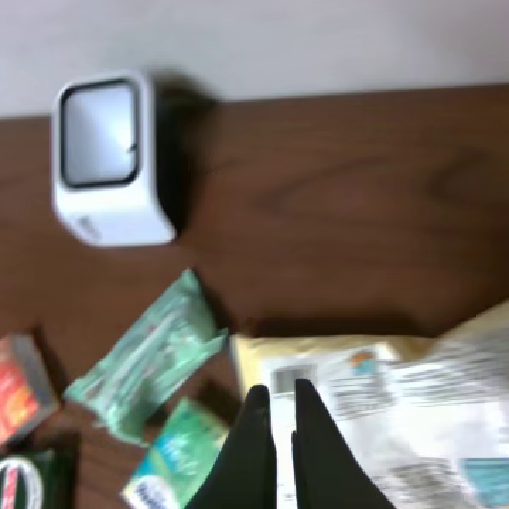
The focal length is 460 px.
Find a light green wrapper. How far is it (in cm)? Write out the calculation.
Position in the image: (174, 338)
Edges: (99, 425), (210, 314)
Apparent size = sqrt((210 - 99)^2 + (425 - 314)^2) = 157 px
True size ≈ 10.5 cm
Distance = focal length * true size / apparent size = 460 * 10.5 / 157 = 30.8 cm
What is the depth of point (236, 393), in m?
0.325
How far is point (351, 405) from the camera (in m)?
0.252
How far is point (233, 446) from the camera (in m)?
0.068
